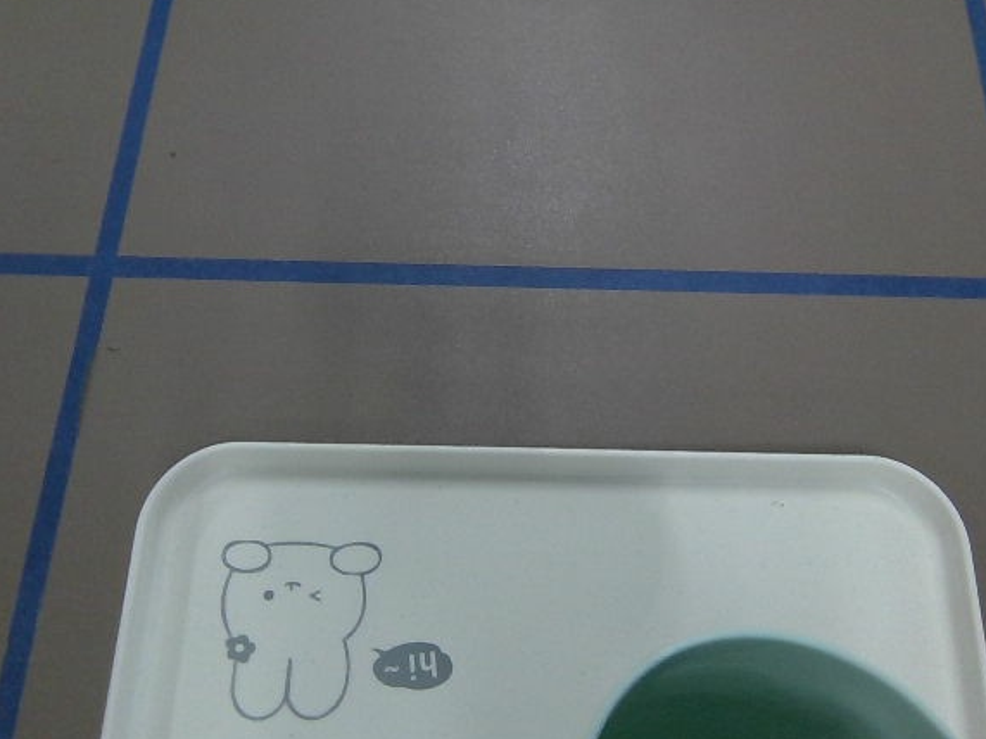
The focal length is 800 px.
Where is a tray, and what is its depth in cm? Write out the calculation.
Pixel: (472, 594)
Opposite edges: (121, 623), (979, 623)
Apparent size = 979 − 121 = 858 px
Actual size ≈ 31.4 cm
Distance from the camera = focal length × actual size / apparent size = 800 × 31.4 / 858 = 29.3 cm
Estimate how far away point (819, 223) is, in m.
0.356
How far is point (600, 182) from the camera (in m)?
0.362
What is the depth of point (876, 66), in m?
0.387
